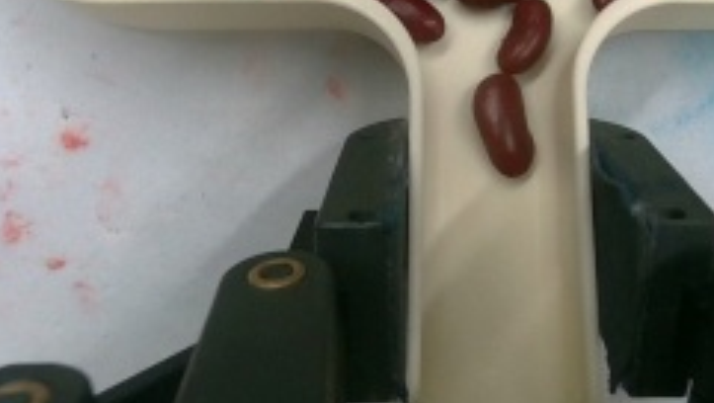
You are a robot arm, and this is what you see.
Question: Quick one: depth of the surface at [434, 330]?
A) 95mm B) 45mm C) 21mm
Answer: A

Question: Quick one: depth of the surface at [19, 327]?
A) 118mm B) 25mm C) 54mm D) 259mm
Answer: A

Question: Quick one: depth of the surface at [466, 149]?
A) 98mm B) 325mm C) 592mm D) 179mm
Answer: A

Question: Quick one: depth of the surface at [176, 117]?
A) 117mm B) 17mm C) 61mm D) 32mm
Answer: A

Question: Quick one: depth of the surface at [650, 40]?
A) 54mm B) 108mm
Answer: B

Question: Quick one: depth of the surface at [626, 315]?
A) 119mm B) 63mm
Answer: B

